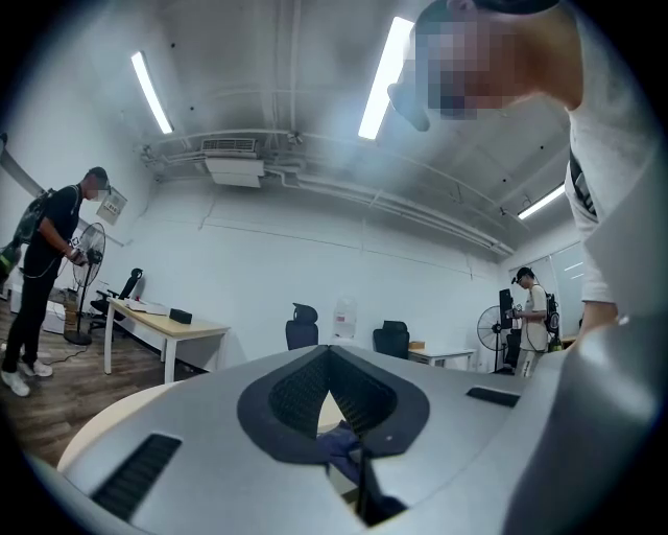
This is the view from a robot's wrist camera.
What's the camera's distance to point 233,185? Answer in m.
2.441 m
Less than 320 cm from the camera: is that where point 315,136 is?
yes
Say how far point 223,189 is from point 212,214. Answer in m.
0.569 m
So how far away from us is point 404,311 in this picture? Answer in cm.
219.0 cm
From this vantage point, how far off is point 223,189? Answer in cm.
238.3 cm
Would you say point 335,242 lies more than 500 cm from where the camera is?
no
